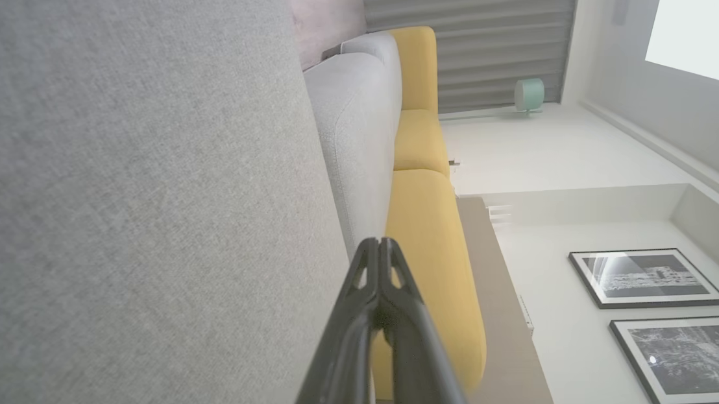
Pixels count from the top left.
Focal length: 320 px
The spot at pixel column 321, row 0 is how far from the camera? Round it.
1.8 m
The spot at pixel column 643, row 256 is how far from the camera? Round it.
1.7 m
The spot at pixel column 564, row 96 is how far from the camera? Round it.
3.4 m
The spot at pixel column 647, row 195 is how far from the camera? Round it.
1.9 m
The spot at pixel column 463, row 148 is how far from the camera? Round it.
2.8 m
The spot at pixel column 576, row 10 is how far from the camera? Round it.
3.0 m
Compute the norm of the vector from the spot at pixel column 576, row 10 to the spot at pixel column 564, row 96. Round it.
0.8 m
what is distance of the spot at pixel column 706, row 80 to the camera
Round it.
2.0 m
